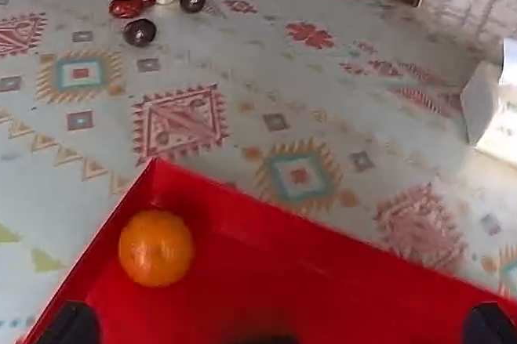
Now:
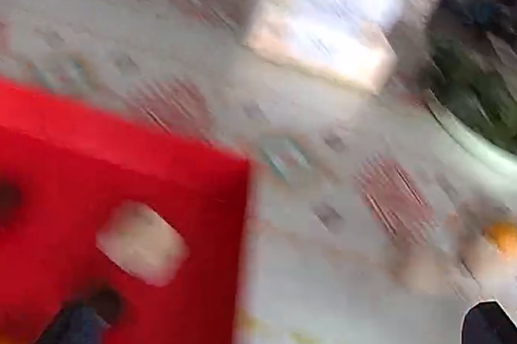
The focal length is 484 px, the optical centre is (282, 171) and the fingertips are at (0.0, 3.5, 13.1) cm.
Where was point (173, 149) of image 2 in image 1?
[470, 298]
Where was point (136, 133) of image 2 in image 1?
[424, 276]
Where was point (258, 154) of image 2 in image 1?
[506, 281]
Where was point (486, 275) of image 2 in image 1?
out of view
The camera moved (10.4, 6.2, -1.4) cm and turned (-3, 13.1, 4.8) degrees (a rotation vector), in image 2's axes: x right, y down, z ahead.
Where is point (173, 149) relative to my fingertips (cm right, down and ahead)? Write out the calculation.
Same point in image 1: (470, 298)
Lens distortion: significant, but it mostly cancels in the depth
With the camera's turn undone = (470, 298) rotated by (3, -13.1, -4.8) degrees = (358, 254)
Parallax in x = 358 - 173 = 185 px
Pixels from centre = 358 - 282 = 76 px
Depth = (focal length × move right - pixels from centre × move ahead) / parallax = (484 × 10.4 - 76 × (-1.4)) / 185 = (5033.6 - (-106.4)) / 185 = 5140 / 185 = 27.8 cm
Right of the camera = (x - centre x) × depth / focal length = (173 - 282) × 27.8 / 484 = -6.3 cm
Down from the camera = (y - centre y) × depth / focal length = (149 - 171) × 27.8 / 484 = -1.3 cm
Offset = (right, down, depth) - fingertips = (-6.3, -1.3, 27.8) - (0.0, 3.5, 13.1) = (-6.3, -4.8, 14.7) cm
Between the fingers? no
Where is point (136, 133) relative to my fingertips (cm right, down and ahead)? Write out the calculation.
Same point in image 1: (424, 276)
Lens distortion: small
With the camera's turn undone = (424, 276) rotated by (3, -13.1, -4.8) degrees = (316, 239)
Parallax in x = 316 - 136 = 180 px
Pixels from centre = 316 - 282 = 34 px
Depth = (focal length × move right - pixels from centre × move ahead) / parallax = (484 × 10.4 - 34 × (-1.4)) / 180 = (5033.6 - (-47.6)) / 180 = 5081.2 / 180 = 28.2 cm
Right of the camera ≈ -8.8 cm
Down from the camera ≈ -2.3 cm
Offset = (right, down, depth) - fingertips = (-8.8, -2.3, 28.2) - (0.0, 3.5, 13.1) = (-8.8, -5.8, 15.1) cm
Between the fingers? no
